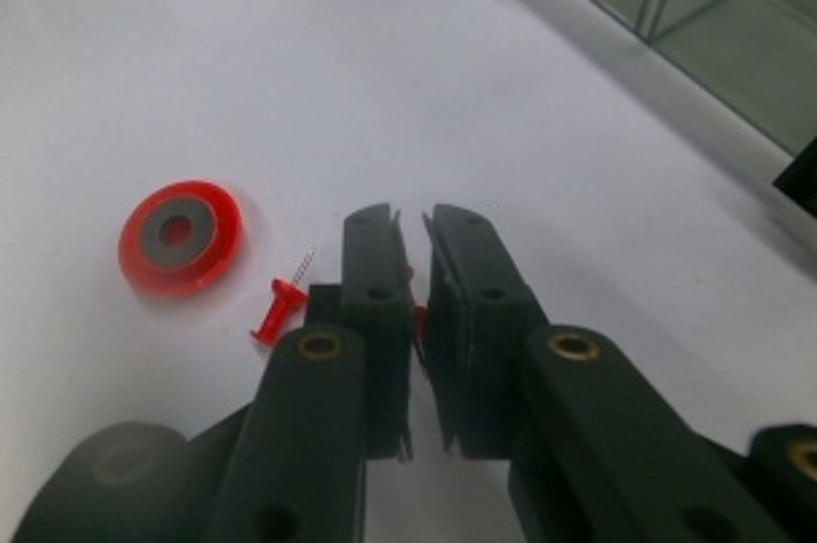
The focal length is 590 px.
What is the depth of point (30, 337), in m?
0.137
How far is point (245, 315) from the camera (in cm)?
13.0
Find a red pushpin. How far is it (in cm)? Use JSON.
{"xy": [288, 299], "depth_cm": 12.3}
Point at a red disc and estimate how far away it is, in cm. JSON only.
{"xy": [178, 240], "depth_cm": 13.2}
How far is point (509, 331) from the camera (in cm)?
7.3
